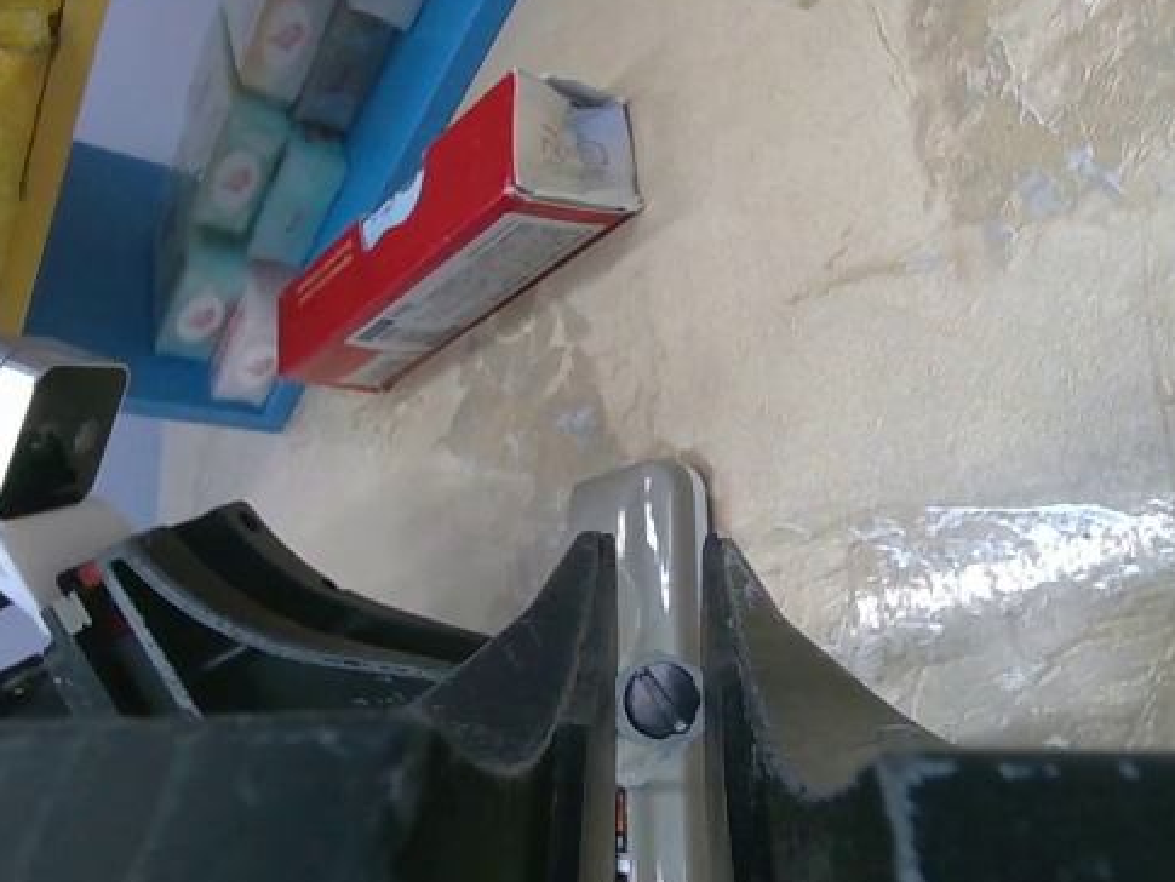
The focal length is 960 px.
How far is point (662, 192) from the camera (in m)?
0.28
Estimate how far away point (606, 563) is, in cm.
13.4
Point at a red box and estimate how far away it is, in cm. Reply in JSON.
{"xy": [526, 178], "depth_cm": 26.7}
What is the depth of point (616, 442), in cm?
28.7
